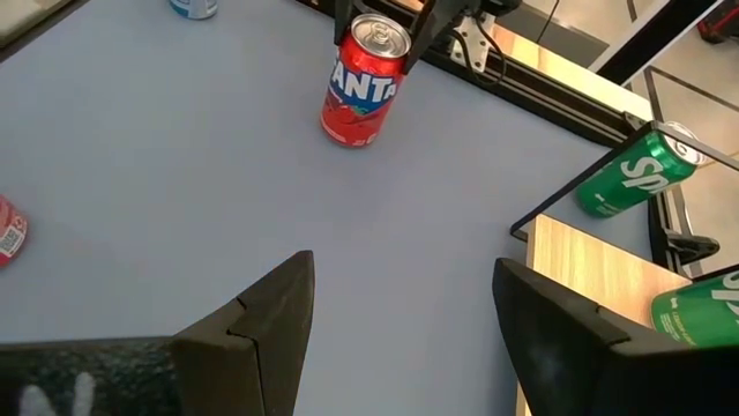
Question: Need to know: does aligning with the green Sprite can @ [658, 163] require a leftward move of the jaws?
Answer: No

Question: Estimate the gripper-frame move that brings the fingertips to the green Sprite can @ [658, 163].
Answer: 27.9cm to the right, 3.4cm down and 27.9cm forward

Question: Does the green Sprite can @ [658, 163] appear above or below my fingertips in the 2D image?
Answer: Above

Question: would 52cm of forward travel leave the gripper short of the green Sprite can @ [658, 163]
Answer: No

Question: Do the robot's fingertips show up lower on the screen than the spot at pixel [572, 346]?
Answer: No

